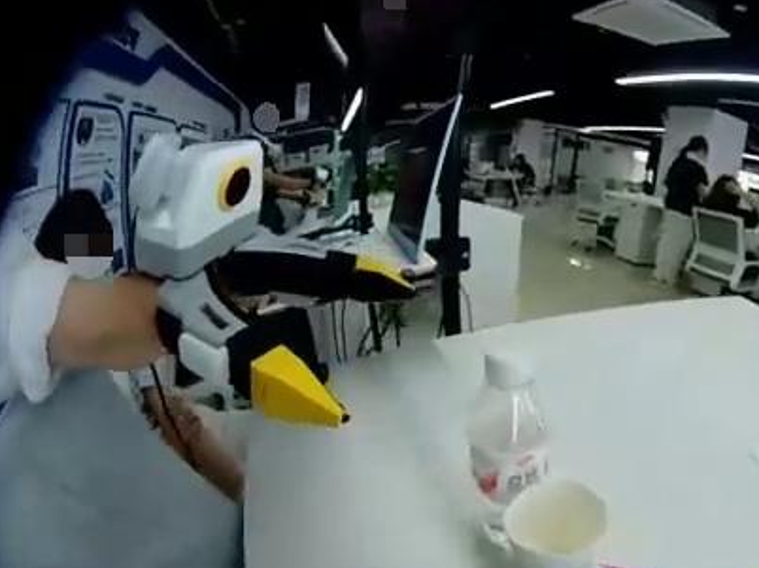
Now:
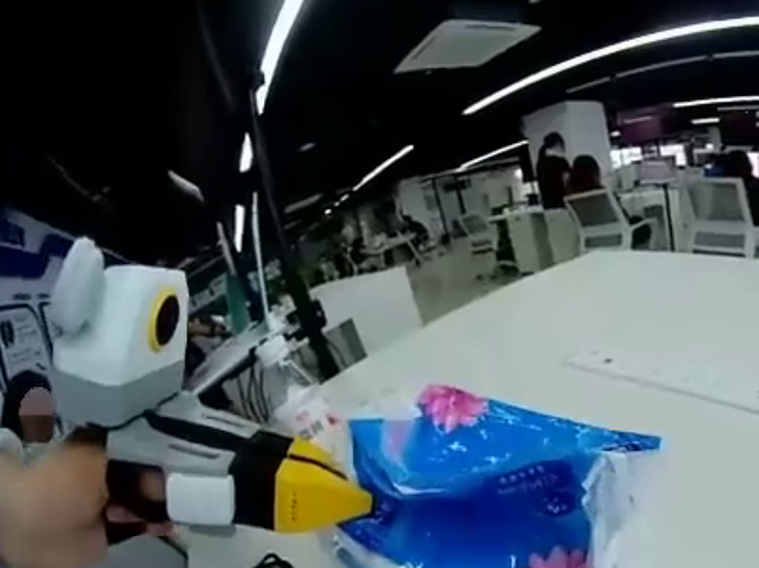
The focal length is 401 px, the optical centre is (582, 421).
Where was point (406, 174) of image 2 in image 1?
[533, 115]
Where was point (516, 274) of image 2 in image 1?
[612, 257]
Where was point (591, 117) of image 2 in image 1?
[734, 134]
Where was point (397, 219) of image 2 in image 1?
[509, 154]
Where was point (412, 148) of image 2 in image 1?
[551, 94]
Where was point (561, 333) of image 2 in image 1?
[736, 405]
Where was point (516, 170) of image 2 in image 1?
[640, 153]
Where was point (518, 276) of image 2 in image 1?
[612, 258]
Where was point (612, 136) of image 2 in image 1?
[744, 158]
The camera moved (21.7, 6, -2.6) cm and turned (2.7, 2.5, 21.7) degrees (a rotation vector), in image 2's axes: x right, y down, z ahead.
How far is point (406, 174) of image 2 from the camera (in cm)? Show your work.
Same point in image 1: (533, 115)
Lens distortion: too large to triangulate
Depth ≈ 461.3 cm
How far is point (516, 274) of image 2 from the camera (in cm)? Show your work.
Same point in image 1: (612, 257)
Lens distortion: too large to triangulate
Depth ≈ 426.8 cm
